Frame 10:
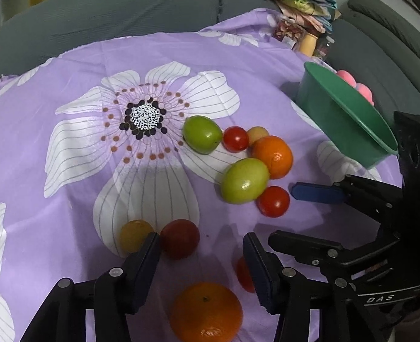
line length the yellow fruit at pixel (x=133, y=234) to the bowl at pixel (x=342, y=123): 9.6 inches
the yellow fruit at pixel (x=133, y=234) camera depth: 4.5 inches
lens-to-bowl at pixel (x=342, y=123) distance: 7.0 inches
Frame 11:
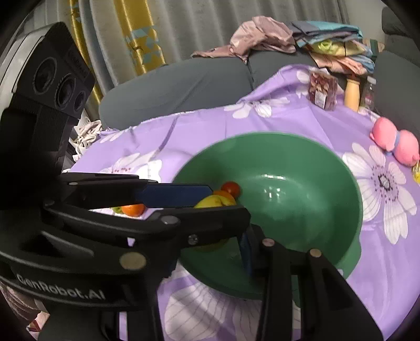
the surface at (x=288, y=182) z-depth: 8.6 inches
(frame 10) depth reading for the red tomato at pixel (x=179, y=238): 4.6 inches
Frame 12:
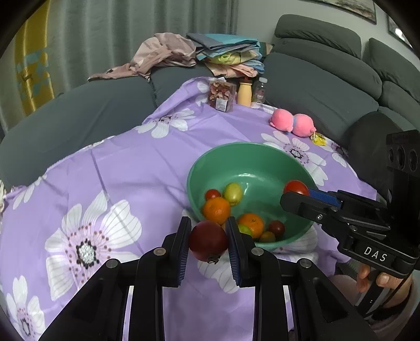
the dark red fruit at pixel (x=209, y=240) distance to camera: 3.8 inches
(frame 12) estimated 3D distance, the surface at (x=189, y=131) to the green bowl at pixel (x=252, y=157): 8.9 inches
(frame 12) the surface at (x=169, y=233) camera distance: 9.2 inches
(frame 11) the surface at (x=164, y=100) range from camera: 23.7 inches
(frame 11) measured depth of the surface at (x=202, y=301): 4.7 inches
